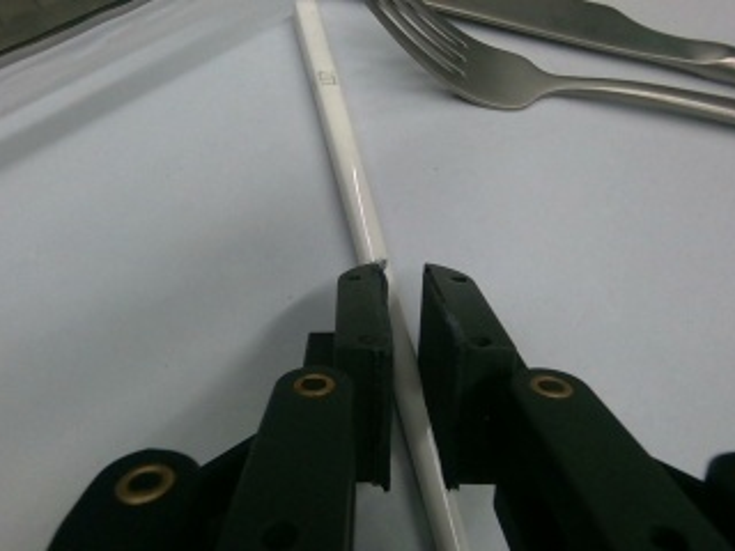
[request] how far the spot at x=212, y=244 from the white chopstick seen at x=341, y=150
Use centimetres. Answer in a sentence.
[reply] Going straight from the spot at x=212, y=244 to the white chopstick seen at x=341, y=150 covers 4.2 cm.
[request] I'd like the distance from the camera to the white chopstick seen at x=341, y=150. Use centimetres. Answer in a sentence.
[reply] The white chopstick seen at x=341, y=150 is at a depth of 13.4 cm.
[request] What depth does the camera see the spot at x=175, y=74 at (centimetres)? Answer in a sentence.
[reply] From the lens, the spot at x=175, y=74 is about 14.1 cm away.
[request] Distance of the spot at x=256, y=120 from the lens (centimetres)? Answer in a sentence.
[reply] The spot at x=256, y=120 has a depth from the camera of 13.7 cm.
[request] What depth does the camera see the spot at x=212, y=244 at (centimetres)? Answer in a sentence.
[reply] The spot at x=212, y=244 lies at roughly 12.1 cm from the camera.
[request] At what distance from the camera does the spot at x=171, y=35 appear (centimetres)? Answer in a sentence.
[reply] The spot at x=171, y=35 appears at a camera distance of 14.6 cm.
